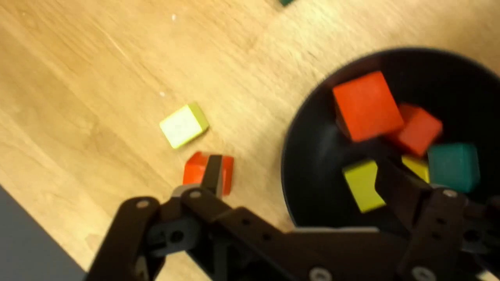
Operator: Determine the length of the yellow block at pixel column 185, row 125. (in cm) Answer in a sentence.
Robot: The overall length of the yellow block at pixel column 185, row 125 works out to 4.4 cm.
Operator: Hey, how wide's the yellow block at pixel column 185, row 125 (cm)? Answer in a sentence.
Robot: The estimated width of the yellow block at pixel column 185, row 125 is 3.1 cm.
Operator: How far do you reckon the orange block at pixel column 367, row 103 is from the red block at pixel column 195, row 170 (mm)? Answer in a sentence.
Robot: The distance of the orange block at pixel column 367, row 103 from the red block at pixel column 195, row 170 is about 157 mm.
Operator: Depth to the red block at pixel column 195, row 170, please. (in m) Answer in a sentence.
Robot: Relative to the camera, the red block at pixel column 195, row 170 sits at a depth of 0.261 m.
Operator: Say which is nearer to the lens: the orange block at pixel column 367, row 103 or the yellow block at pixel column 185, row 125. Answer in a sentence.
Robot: Of the orange block at pixel column 367, row 103 and the yellow block at pixel column 185, row 125, the lower depth value goes to the orange block.
